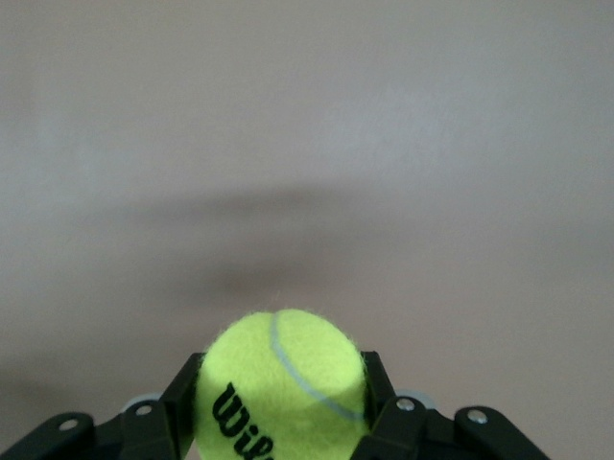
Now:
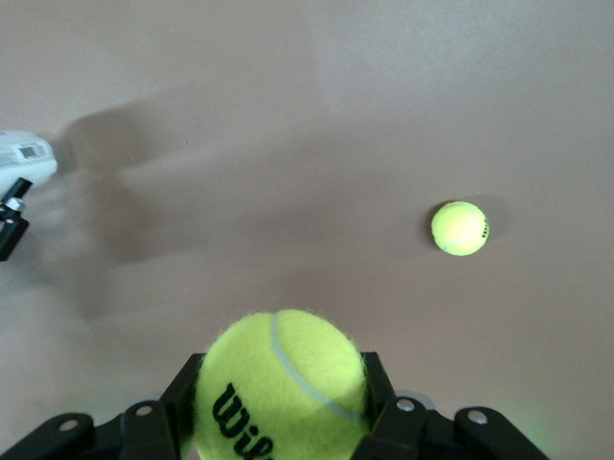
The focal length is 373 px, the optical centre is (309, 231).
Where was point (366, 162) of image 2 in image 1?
[248, 295]
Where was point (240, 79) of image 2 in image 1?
[133, 191]
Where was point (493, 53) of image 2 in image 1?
[377, 218]
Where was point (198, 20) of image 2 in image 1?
[100, 129]
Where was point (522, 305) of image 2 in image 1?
out of view
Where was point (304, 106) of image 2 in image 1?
[194, 230]
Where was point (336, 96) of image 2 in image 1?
[226, 227]
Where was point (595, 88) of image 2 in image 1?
[463, 267]
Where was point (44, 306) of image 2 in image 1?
out of view
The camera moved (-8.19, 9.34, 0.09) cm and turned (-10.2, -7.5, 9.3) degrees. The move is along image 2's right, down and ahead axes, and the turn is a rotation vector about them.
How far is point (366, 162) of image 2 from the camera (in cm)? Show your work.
In image 1: (248, 295)
Lens distortion: small
With the camera's turn undone = (248, 295) rotated by (10.2, 7.5, -9.3) degrees = (303, 233)
Shift in y = 233 − 162 = 71 px
Pixels from centre = 233 − 231 = 2 px
Depth = (focal length × move down − pixels from centre × move ahead) / shift = (373 × 9.34 − 2 × 0.09) / 71 = (3483.82 − 0.18) / 71 = 3483.64 / 71 = 49.1 cm
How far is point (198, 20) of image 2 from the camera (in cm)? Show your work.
In image 1: (100, 129)
Lens distortion: small
With the camera's turn undone = (100, 129) rotated by (10.2, 7.5, -9.3) degrees = (132, 95)
Shift in y = 95 − 20 = 75 px
Pixels from centre = 95 − 231 = -136 px
Depth = (focal length × move down − pixels from centre × move ahead) / shift = (373 × 9.34 − (-136) × 0.09) / 75 = (3483.82 − (-12.24)) / 75 = 3496.06 / 75 = 46.6 cm
